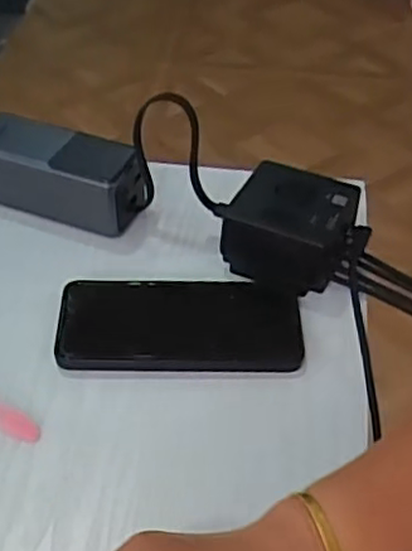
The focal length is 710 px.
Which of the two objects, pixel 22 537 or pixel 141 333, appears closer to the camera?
pixel 22 537

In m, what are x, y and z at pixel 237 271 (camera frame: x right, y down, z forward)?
(0.022, -0.001, 0.520)

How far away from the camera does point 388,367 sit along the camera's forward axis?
1.464 m

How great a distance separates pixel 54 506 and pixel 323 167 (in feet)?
6.876

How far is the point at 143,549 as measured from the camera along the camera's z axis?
0.864ft

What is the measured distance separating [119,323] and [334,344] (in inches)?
5.61

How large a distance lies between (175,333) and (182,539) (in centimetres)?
19.2

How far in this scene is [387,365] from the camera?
146.2 cm

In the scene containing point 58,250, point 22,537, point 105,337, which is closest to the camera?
point 22,537

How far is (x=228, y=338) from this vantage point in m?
0.461

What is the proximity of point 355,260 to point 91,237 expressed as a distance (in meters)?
0.196

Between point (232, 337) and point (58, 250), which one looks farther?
point (58, 250)

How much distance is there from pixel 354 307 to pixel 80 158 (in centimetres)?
23.4

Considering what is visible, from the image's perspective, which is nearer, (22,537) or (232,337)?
(22,537)

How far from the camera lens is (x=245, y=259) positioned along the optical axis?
1.716ft

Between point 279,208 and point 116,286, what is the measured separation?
12.5 centimetres

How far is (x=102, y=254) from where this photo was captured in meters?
0.533

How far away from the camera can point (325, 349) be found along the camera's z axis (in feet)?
1.533

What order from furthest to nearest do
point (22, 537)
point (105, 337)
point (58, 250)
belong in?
point (58, 250) > point (105, 337) > point (22, 537)

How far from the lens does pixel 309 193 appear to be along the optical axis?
52.1 centimetres

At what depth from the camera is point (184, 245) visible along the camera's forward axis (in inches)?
21.27

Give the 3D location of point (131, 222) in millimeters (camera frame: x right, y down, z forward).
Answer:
(-57, -38, 552)

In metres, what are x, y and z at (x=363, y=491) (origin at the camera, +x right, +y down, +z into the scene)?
(0.074, 0.100, 0.322)
